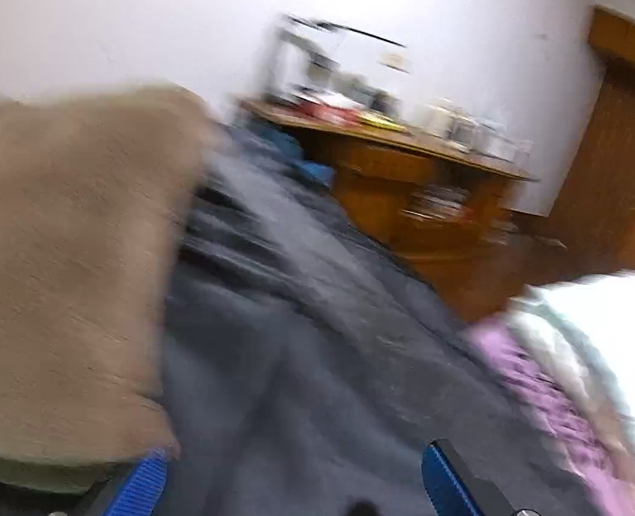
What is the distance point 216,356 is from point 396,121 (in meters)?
1.749

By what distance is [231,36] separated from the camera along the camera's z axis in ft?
4.371

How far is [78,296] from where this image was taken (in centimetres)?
10.3

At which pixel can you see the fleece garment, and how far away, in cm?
(8, 291), 8.7 cm

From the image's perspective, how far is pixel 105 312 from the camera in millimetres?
107

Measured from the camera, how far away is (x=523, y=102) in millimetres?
2245

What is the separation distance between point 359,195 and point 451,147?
0.651m

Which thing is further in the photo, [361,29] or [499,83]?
[499,83]

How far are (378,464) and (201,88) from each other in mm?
1589

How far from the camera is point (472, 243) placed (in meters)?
1.918

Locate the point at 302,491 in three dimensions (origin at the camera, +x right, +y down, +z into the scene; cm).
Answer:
(-0.5, 8.6, 12.0)

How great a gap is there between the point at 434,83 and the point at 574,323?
5.652ft

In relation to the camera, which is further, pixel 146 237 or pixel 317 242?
pixel 317 242

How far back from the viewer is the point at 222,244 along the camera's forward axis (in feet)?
0.814

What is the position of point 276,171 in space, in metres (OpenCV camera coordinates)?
(-0.043, -0.096, 0.401)

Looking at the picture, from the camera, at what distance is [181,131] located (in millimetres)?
199

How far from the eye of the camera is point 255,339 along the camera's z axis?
18.2cm

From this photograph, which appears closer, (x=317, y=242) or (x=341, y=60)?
(x=317, y=242)
